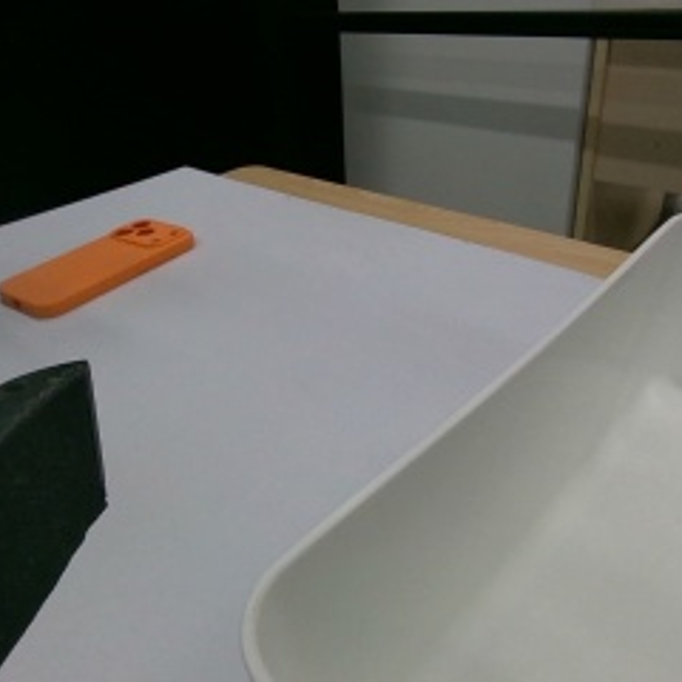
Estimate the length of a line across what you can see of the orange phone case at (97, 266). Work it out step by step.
Physical size ~ 15.4 cm
Endpoints: (13, 305), (184, 228)
Apparent size = sqrt((184 - 13)**2 + (305 - 228)**2) = 188 px
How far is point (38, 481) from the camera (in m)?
0.075
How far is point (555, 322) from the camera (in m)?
0.387
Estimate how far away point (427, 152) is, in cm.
170.7
